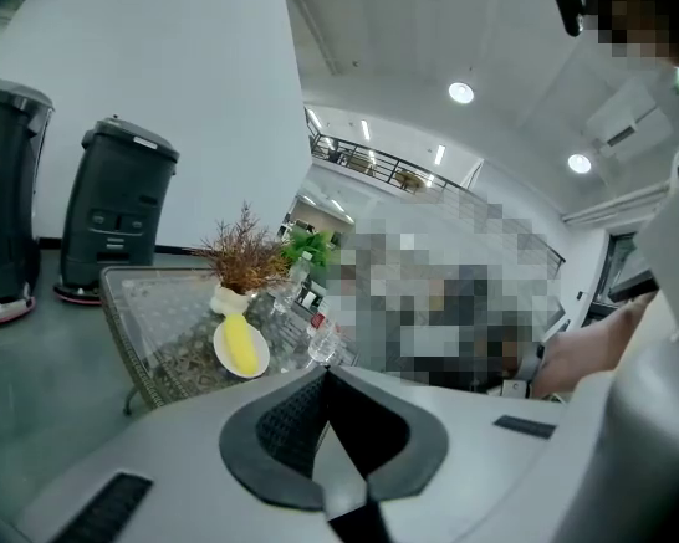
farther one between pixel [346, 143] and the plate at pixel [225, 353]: pixel [346, 143]
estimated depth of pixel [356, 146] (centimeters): 467
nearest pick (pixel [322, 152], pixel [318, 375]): pixel [318, 375]
